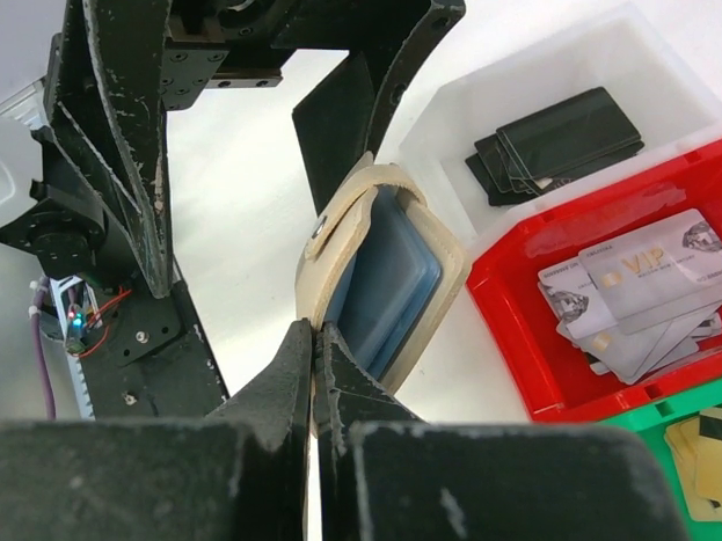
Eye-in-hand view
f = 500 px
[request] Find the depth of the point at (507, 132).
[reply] Roughly 41.6cm from the viewpoint.
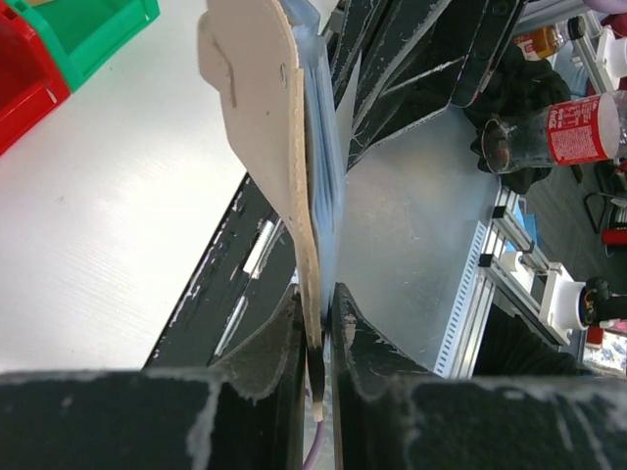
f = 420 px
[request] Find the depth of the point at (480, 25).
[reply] Roughly 16.4cm from the viewpoint.
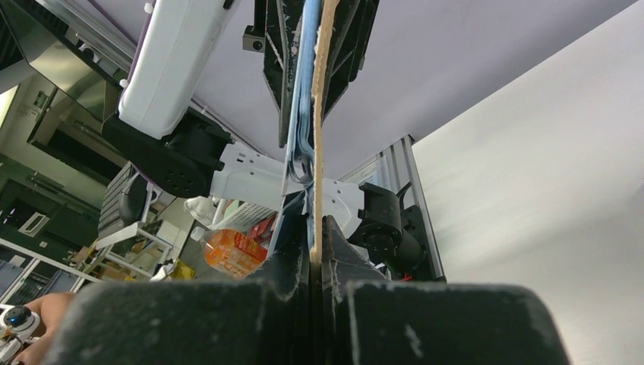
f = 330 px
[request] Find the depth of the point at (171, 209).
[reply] Roughly 453.7cm from the viewpoint.
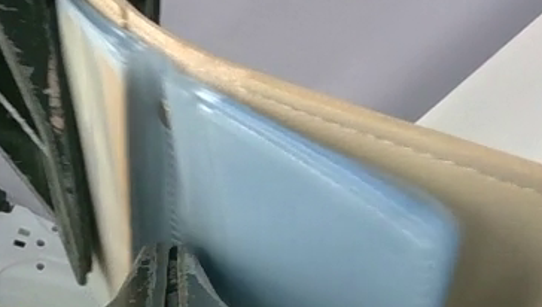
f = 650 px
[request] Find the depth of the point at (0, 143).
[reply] Roughly 21.2cm from the viewpoint.
